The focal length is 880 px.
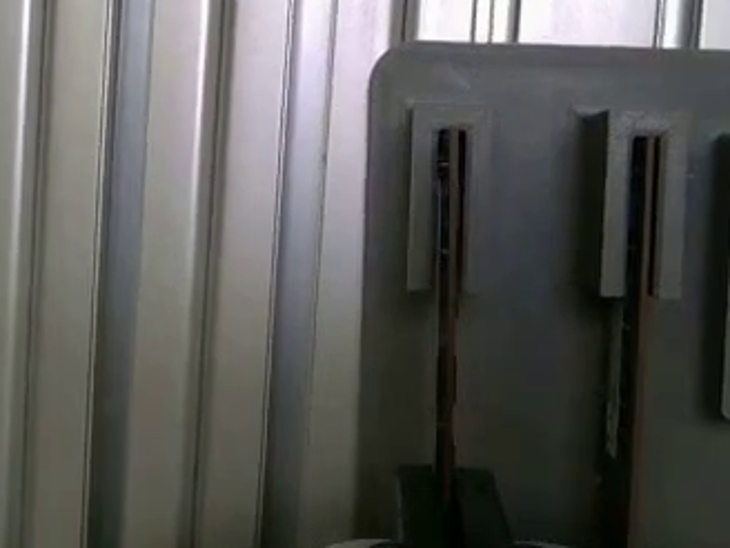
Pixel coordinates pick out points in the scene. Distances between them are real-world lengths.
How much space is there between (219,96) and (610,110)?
8.3cm

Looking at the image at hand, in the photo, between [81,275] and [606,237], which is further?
[81,275]

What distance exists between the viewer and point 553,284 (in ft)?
0.596

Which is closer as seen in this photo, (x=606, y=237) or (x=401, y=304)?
(x=606, y=237)

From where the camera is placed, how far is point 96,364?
7.77 inches

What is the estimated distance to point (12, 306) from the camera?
0.196 meters

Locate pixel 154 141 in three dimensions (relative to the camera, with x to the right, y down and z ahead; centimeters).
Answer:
(-4.6, -2.9, 19.1)

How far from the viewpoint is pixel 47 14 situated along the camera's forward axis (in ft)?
0.622

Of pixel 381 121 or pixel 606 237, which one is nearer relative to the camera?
pixel 606 237

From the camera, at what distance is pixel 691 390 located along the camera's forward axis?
184 mm

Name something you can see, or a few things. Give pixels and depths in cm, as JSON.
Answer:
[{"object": "ram", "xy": [444, 346], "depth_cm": 18.1}, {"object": "grey holder tray", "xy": [557, 484], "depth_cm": 18.6}]

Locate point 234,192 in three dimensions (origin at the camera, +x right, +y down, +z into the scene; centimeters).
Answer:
(-2.8, -1.8, 19.1)

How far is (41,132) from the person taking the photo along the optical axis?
0.192 m

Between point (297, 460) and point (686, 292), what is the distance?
3.58 inches

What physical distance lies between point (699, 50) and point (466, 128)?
0.055 metres

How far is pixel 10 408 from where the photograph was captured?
0.653 ft

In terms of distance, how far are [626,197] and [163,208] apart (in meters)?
0.097

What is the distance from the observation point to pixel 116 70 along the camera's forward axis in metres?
0.190
